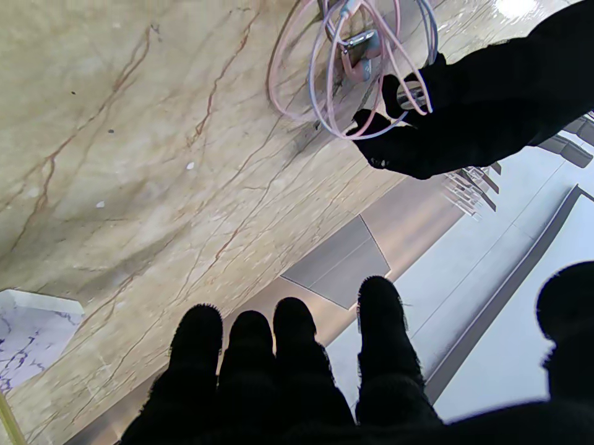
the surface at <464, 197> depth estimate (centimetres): 78.2
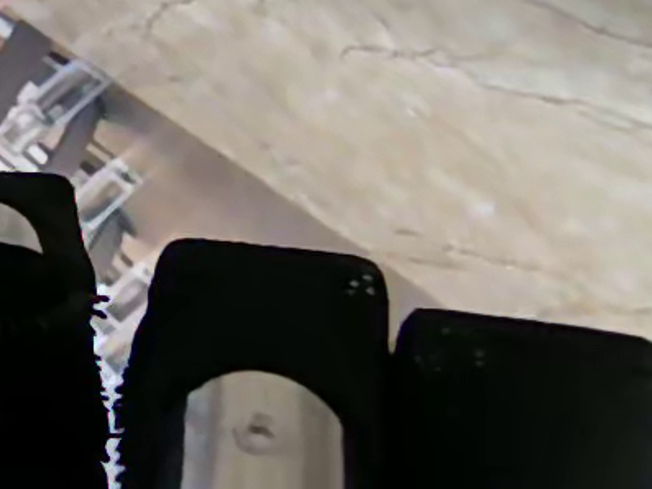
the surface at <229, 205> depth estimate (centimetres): 58.1
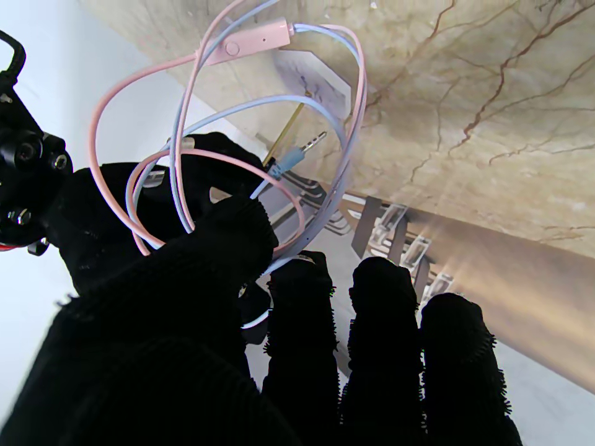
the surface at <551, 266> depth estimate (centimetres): 41.4
